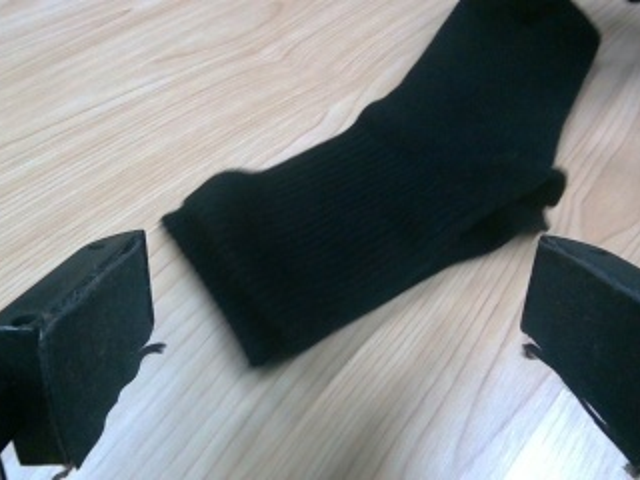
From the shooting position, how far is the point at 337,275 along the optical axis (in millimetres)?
153

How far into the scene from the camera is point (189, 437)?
125 mm

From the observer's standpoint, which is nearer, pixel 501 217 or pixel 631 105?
pixel 501 217

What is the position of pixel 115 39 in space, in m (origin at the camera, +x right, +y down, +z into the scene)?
(-0.119, -0.117, 0.243)

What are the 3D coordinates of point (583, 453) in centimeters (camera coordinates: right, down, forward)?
(7.8, 6.3, 13.2)

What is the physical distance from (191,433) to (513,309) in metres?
0.117

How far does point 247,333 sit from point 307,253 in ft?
0.117

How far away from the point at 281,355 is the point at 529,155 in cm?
14.2

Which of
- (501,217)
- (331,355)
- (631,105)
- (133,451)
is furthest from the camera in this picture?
(631,105)

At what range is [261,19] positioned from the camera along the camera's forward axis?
266 mm

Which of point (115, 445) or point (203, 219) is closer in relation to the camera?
point (115, 445)

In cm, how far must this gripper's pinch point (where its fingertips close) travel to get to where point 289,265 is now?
4.3

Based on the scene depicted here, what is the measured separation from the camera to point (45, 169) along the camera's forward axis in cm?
18.1

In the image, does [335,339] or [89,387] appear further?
[335,339]

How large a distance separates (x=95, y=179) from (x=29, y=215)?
2.9cm

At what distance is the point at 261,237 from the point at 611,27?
288mm

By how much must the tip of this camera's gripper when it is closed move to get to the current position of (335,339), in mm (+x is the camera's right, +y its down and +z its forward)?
(1, 27, 34)

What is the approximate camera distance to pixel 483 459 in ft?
0.422

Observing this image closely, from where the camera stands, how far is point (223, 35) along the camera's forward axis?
0.829 ft

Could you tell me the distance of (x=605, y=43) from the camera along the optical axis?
0.280 meters

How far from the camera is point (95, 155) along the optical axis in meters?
0.188

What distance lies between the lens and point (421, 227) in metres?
0.167

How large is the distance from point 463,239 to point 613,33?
0.224 m

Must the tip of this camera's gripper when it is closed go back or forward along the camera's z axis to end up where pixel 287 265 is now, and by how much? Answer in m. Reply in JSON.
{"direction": "forward", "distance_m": 0.040}

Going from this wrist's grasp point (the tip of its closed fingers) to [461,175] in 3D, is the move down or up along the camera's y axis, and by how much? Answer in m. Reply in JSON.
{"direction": "up", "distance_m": 0.034}

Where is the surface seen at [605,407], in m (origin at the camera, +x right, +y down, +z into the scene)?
(0.049, 0.029, 0.077)

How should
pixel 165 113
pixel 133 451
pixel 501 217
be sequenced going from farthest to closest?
pixel 165 113 → pixel 501 217 → pixel 133 451
